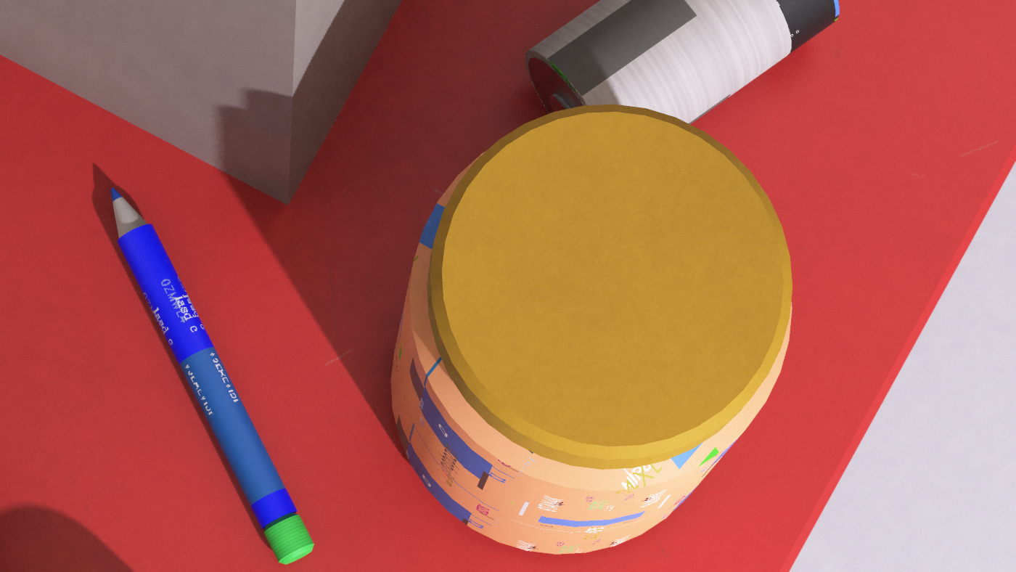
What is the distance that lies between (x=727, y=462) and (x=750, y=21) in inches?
3.73

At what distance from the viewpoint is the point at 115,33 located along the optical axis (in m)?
0.626

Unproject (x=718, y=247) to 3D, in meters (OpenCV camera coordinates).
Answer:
(0.038, -0.007, 0.577)

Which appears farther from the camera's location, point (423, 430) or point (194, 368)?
point (194, 368)

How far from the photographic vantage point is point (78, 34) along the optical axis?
2.102 ft

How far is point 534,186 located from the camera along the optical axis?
577mm

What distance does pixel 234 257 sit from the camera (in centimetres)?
68.4

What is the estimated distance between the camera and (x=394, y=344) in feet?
2.238

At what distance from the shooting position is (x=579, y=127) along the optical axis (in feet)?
1.904

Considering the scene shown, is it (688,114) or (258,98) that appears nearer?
(258,98)

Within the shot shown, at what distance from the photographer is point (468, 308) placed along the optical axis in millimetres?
571

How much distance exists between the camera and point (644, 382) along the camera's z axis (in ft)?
1.872

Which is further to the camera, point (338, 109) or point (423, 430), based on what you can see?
point (338, 109)

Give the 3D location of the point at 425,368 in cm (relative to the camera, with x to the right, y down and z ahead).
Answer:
(-1.5, 1.5, 58.8)

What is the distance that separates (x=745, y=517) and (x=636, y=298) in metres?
0.119

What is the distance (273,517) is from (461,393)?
0.097 m

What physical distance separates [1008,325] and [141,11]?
0.808m

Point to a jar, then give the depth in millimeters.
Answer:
(588, 327), 572 millimeters
